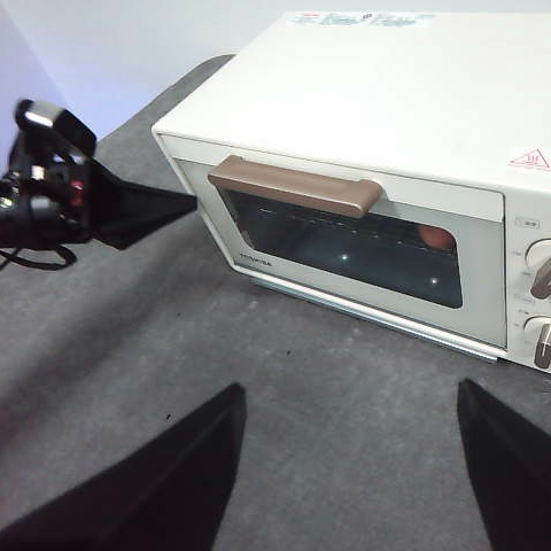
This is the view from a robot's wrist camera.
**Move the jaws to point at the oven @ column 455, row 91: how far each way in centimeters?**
7.2 cm to the right; 6.0 cm up

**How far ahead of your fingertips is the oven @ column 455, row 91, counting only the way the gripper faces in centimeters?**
~27.6 cm

